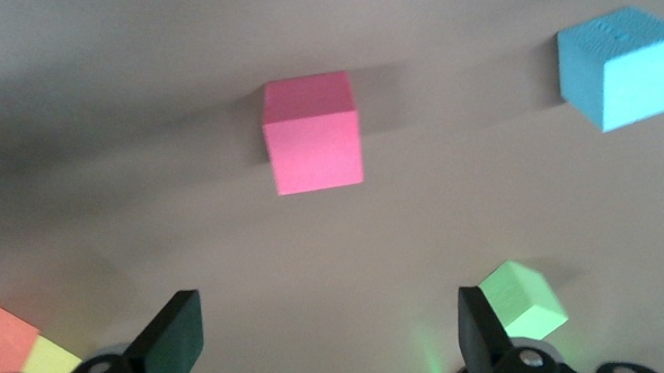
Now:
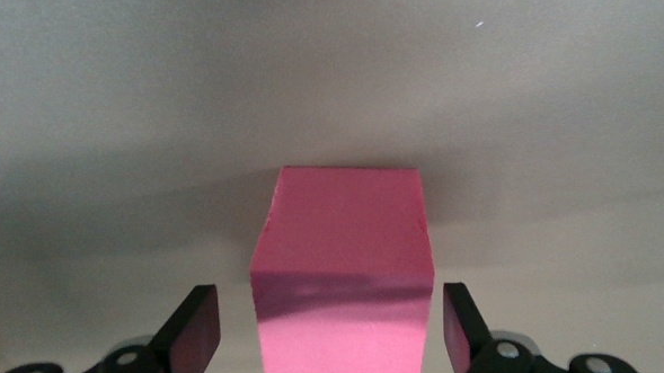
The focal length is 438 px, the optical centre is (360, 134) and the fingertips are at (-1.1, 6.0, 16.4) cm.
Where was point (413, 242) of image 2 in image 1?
[345, 100]
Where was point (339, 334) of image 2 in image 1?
[315, 155]
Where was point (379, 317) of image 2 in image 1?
[334, 140]
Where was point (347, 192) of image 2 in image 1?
[307, 87]
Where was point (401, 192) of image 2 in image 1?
[336, 82]
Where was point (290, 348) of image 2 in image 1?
[290, 170]
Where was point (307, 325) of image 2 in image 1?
[296, 152]
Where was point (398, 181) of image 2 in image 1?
[334, 77]
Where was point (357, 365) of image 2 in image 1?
[328, 175]
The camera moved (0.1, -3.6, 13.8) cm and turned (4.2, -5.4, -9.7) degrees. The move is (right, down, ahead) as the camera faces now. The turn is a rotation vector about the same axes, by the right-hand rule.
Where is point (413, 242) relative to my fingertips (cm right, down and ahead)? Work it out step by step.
In image 1: (345, 100)
Lens distortion: small
Without the rotation = (345, 100) rotated by (-4.2, 5.4, 9.7) degrees = (389, 133)
Disparity in y = 133 − 242 = -109 px
Pixels from centre = 133 − 134 = -1 px
Depth = (focal length × move down − pixels from centre × move ahead) ÷ disparity = (438 × (-3.6) − (-1) × 13.8) ÷ (-109) = (-1576.8 − (-13.8)) ÷ (-109) = -1563 ÷ (-109) = 14.3 cm
Right of the camera = (x − centre x) × depth ÷ focal length = (413 − 360) × 14.3 ÷ 438 = 1.7 cm
Down from the camera = (y − centre y) × depth ÷ focal length = (242 − 134) × 14.3 ÷ 438 = 3.5 cm
Offset = (right, down, depth) − fingertips = (1.7, 3.5, 14.3) − (-1.1, 6.0, 16.4) = (2.8, -2.5, -2.1) cm
Is that point where the fingertips would close? no
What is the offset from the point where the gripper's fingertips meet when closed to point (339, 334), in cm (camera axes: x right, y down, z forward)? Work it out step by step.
In image 1: (315, 155)
Lens distortion: small
Without the rotation = (315, 155) rotated by (-4.2, 5.4, 9.7) degrees = (351, 183)
Disparity in y = 183 − 334 = -151 px
Pixels from centre = 183 − 134 = 49 px
Depth = (focal length × move down − pixels from centre × move ahead) ÷ disparity = (438 × (-3.6) − 49 × 13.8) ÷ (-151) = (-1576.8 − 676.2) ÷ (-151) = -2253 ÷ (-151) = 14.9 cm
Right of the camera = (x − centre x) × depth ÷ focal length = (339 − 360) × 14.9 ÷ 438 = -0.7 cm
Down from the camera = (y − centre y) × depth ÷ focal length = (334 − 134) × 14.9 ÷ 438 = 6.8 cm
Offset = (right, down, depth) − fingertips = (-0.7, 6.8, 14.9) − (-1.1, 6.0, 16.4) = (0.4, 0.8, -1.5) cm
Is that point where the fingertips would close? yes
